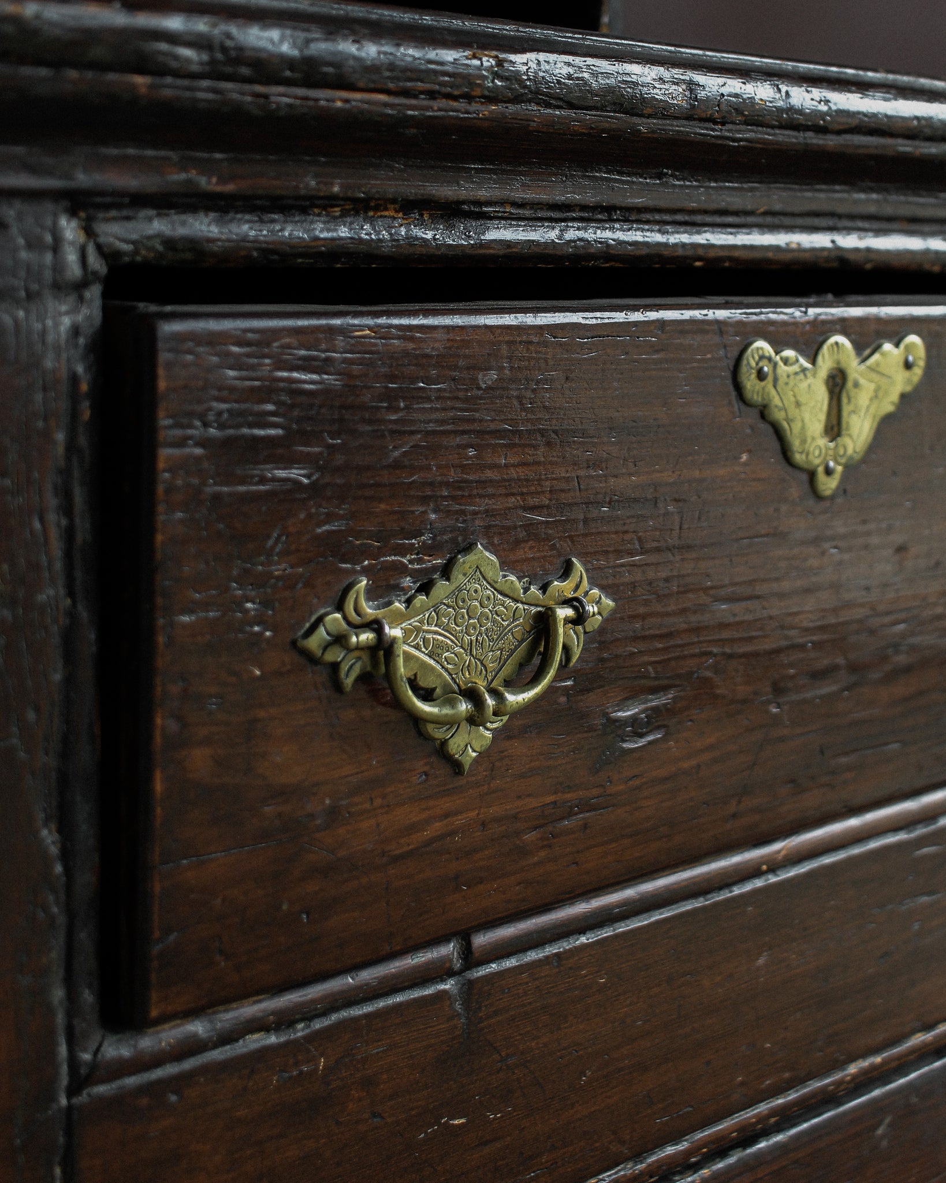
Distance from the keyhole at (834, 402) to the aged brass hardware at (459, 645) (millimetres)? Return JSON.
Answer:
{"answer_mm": 150}
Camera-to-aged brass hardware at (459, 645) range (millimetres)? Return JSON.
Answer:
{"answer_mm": 442}
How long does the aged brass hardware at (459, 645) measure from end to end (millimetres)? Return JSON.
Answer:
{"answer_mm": 84}
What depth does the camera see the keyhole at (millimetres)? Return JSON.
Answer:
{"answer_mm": 507}
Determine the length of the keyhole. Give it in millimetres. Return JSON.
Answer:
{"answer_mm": 22}
